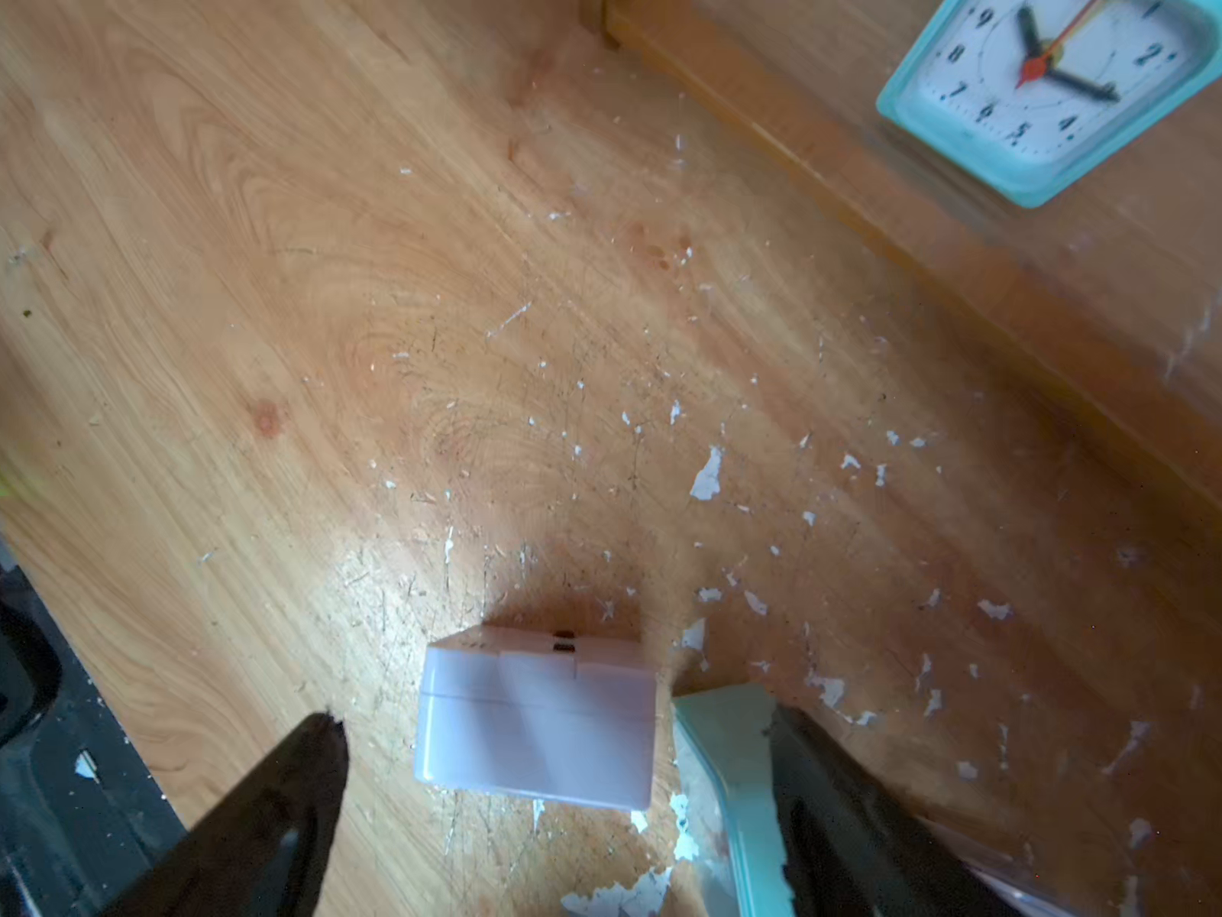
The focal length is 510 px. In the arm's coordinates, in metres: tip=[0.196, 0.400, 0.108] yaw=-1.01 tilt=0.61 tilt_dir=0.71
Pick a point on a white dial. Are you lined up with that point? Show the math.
White dial: at (1136, 43)
Spot straight below the gripper: (569, 685)
Offset right in the image ~ 0.132 m
Offset up in the image ~ 0.141 m
Image right, in the arm's axes = (cos(yaw), sin(yaw)) = (cos(-1.01), sin(-1.01)) = (0.532, -0.847)
Image up, in the arm's axes = (-sin(yaw), cos(yaw)) = (0.847, 0.532)
Move = offset right * image right + offset up * image up = 0.132 * (0.532, -0.847) + 0.141 * (0.847, 0.532) = (0.190, -0.037) m
Target = tip + move = (0.196, 0.400) + (0.190, -0.037) = (0.386, 0.363) m
Distance to move = sqrt(0.190**2 + (-0.037)**2) = 0.194 m
Lined up (within 0.02 m)? 0.194 >= 0.02, so no
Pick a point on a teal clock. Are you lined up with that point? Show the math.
Teal clock: at (1024, 84)
Spot straight below the gripper: (569, 685)
Offset right in the image ~ 0.123 m
Offset up in the image ~ 0.148 m
Image right, in the arm's axes = (cos(yaw), sin(yaw)) = (cos(-1.01), sin(-1.01)) = (0.532, -0.847)
Image up, in the arm's axes = (-sin(yaw), cos(yaw)) = (0.847, 0.532)
Move = offset right * image right + offset up * image up = 0.123 * (0.532, -0.847) + 0.148 * (0.847, 0.532) = (0.191, -0.025) m
Target = tip + move = (0.196, 0.400) + (0.191, -0.025) = (0.387, 0.375) m
Distance to move = sqrt(0.191**2 + (-0.025)**2) = 0.193 m
Lined up (within 0.02 m)? 0.193 >= 0.02, so no
